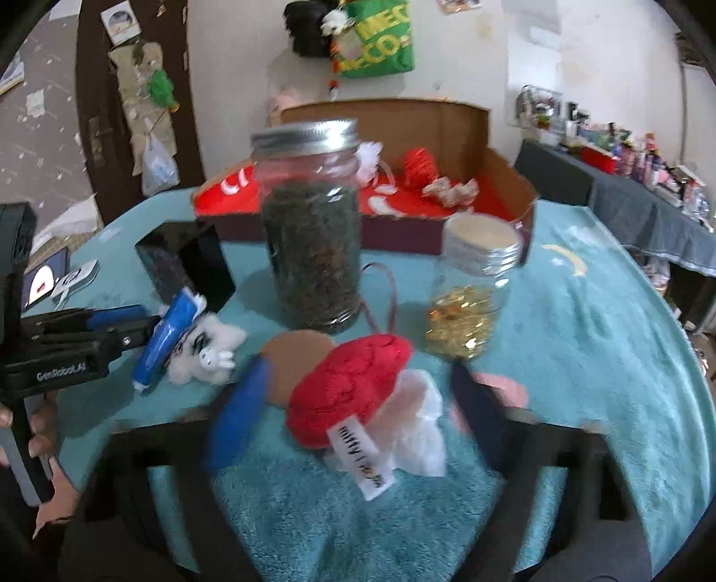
In terms of distance to the camera, which is greater: point (452, 78) or point (290, 207)? Tell me briefly.
=> The farther one is point (452, 78).
In terms of distance to the camera, which is greater: point (233, 180) or point (353, 365)? Tell me briefly.
=> The farther one is point (233, 180).
In terms of distance to the camera, which is greater: point (300, 404) or point (217, 137)? Tell me briefly.
=> The farther one is point (217, 137).
What's the range from the camera to point (556, 116)? Tell me briefly.
=> Point (556, 116) sits about 0.857m away.
